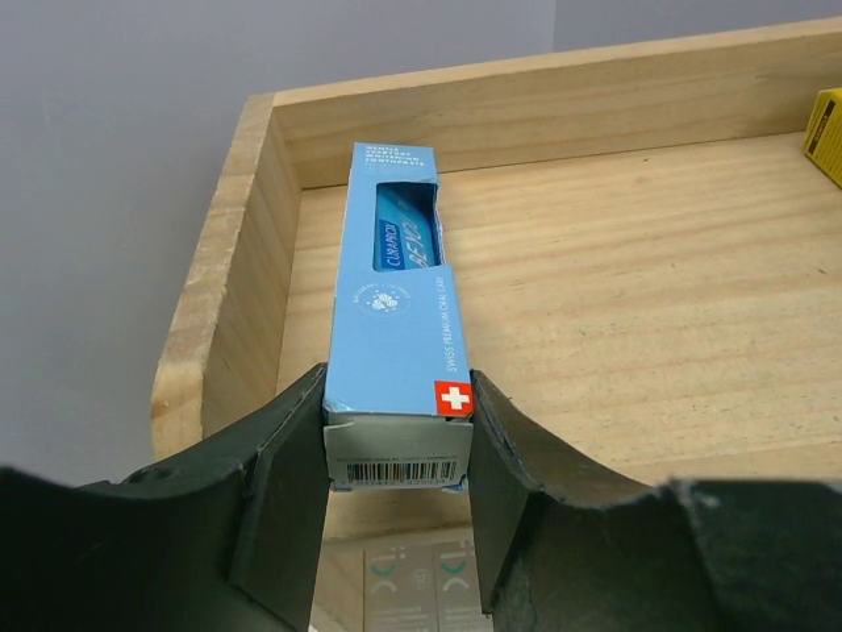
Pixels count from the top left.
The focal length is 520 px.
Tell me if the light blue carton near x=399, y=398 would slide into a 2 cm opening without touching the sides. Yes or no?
No

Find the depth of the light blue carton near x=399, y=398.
The depth is 12.2 cm.

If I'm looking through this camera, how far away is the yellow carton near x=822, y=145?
I'd say 24.0 cm.

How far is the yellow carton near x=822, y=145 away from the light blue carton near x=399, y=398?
Just about 24.8 cm.

